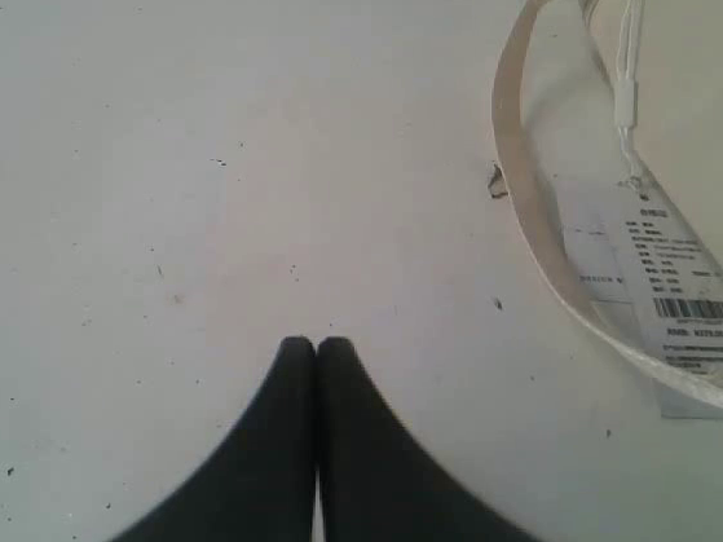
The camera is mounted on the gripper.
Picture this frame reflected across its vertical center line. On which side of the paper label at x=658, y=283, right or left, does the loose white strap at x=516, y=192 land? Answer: right
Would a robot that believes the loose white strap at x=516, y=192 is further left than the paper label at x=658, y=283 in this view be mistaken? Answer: no
